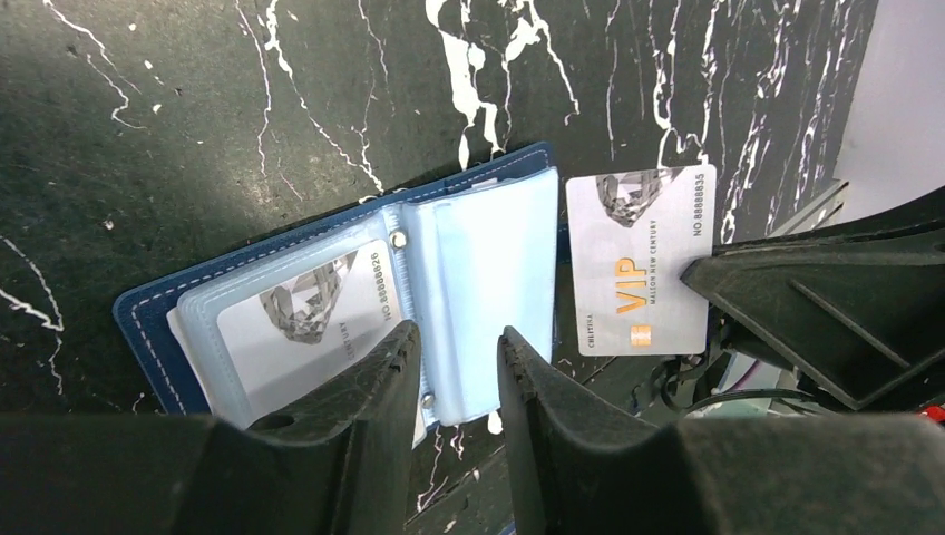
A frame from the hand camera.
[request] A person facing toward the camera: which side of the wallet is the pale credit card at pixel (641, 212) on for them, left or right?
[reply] Left.
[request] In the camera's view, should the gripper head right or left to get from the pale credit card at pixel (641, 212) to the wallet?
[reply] Left.
